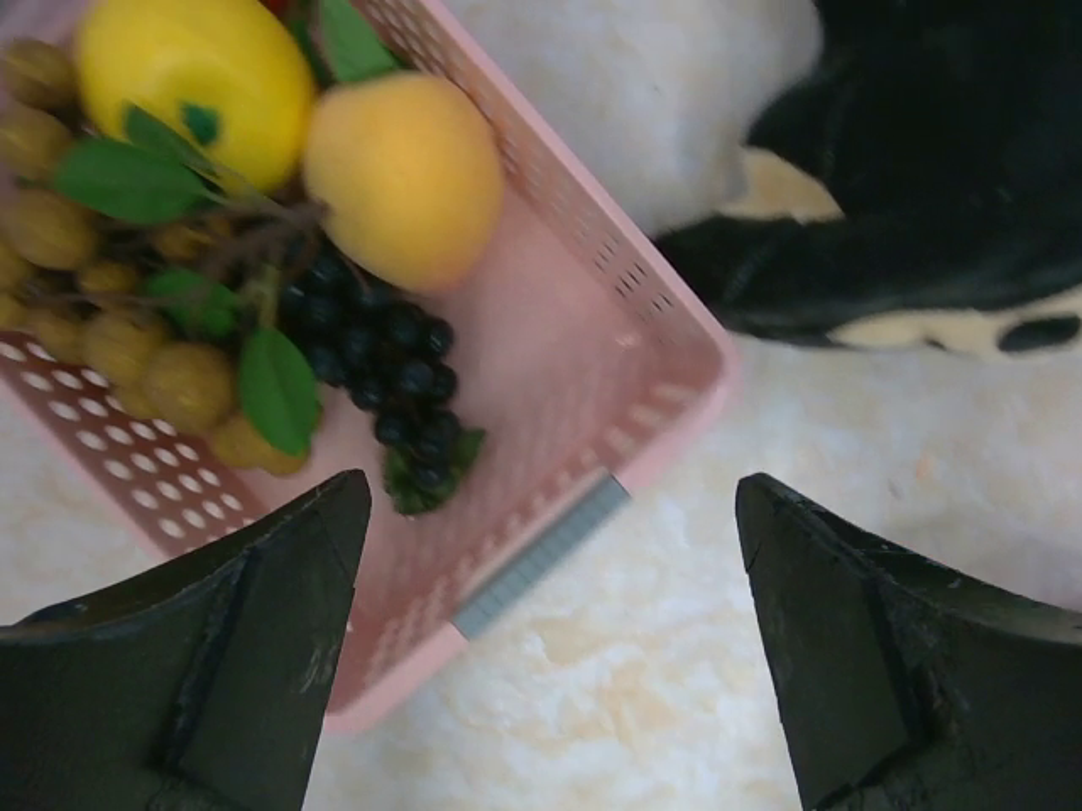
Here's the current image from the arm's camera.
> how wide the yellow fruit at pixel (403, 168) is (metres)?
Roughly 0.069 metres.
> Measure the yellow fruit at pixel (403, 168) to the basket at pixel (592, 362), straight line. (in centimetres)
It comes to 12.8 centimetres.
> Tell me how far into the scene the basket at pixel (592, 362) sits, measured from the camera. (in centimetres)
Around 31.8 centimetres.
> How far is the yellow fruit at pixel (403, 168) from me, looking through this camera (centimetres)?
The depth is 23.5 centimetres.
